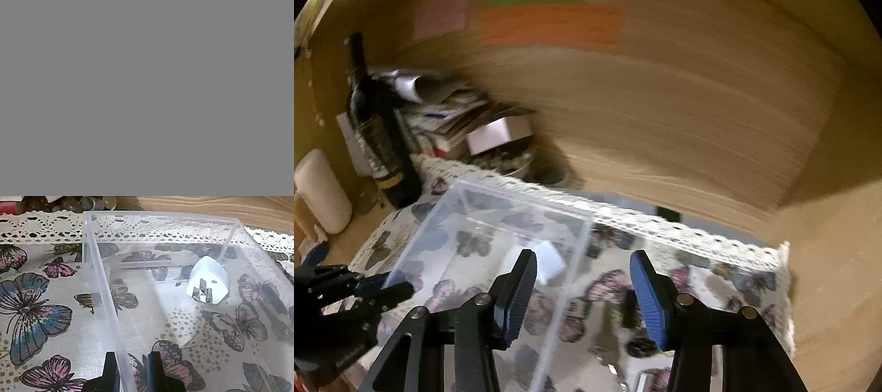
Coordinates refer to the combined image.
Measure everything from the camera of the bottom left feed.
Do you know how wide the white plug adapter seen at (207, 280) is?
About 3.9 cm
